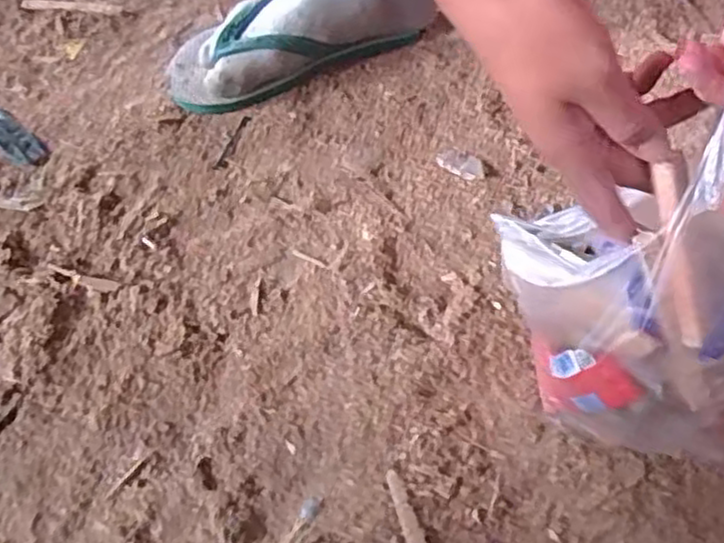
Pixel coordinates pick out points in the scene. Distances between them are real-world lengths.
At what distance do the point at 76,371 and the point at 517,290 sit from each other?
338 millimetres

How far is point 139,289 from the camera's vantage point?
0.621 metres

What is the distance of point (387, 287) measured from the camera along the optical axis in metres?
0.619

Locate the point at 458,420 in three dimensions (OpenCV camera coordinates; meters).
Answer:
(0.072, 0.108, 0.551)

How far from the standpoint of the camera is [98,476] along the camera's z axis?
1.786 ft

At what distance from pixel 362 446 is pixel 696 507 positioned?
9.29 inches

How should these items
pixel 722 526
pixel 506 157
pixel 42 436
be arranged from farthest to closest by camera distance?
pixel 506 157 → pixel 42 436 → pixel 722 526

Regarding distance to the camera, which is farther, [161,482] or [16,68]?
[16,68]

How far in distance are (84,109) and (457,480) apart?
502 millimetres

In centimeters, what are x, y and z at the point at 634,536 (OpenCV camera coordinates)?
(18.4, 17.6, 50.1)

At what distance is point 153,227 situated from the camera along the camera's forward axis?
656mm

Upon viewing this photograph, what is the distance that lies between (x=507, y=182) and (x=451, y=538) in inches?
12.65

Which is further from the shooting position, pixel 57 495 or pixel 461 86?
pixel 461 86

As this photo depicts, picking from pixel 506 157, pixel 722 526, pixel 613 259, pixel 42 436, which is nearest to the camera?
pixel 613 259

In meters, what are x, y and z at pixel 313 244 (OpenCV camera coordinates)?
(-0.041, -0.025, 0.650)

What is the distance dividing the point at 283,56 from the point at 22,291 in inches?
12.38

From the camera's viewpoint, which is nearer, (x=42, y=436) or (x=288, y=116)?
(x=42, y=436)

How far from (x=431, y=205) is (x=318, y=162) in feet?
0.390

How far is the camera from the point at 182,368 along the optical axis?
1.905 ft

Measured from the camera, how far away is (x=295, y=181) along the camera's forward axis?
0.687 m

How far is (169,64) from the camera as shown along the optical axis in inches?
29.86

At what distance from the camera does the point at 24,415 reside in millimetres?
566

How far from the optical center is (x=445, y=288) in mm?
618
